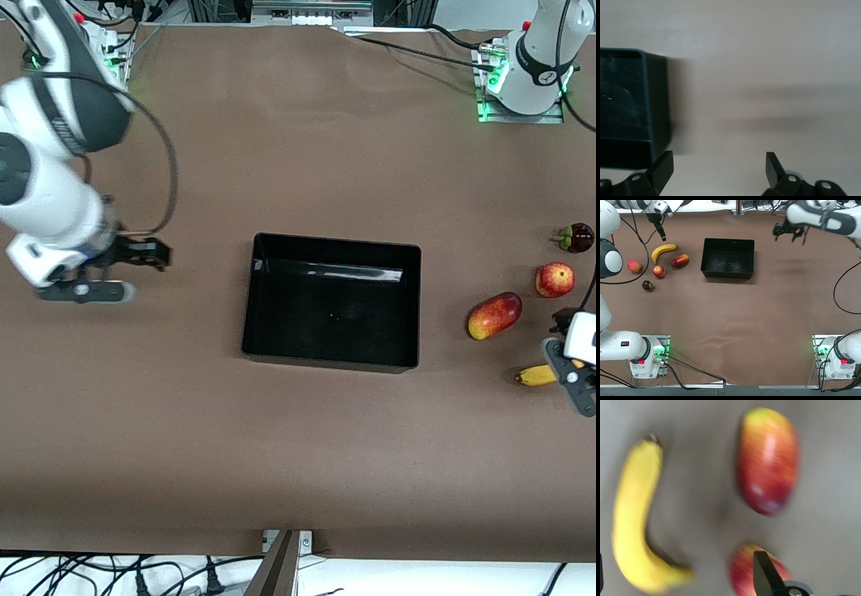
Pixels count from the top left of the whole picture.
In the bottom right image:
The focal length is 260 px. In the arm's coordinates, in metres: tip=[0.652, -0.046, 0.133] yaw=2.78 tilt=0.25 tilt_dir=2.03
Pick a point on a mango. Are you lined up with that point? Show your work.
Mango: pixel (768, 462)
Spot straight below the gripper: (664, 483)
Error right in the image ≈ 0.103 m
Error up in the image ≈ 0.032 m
Image right, in the arm's axes = (cos(yaw), sin(yaw)) = (cos(2.78), sin(2.78)) = (-0.935, 0.354)
Image up, in the arm's axes = (-sin(yaw), cos(yaw)) = (-0.354, -0.935)
Move = error right × image right + error up × image up = 0.103 × (-0.935, 0.354) + 0.032 × (-0.354, -0.935) = (-0.108, 0.007) m
Target = tip + move = (0.652, -0.046) + (-0.108, 0.007) = (0.544, -0.039) m
Distance to move = √((-0.108)² + 0.007²) = 0.108 m
Lined up (within 0.02 m)? 0.108 ≥ 0.02, so no
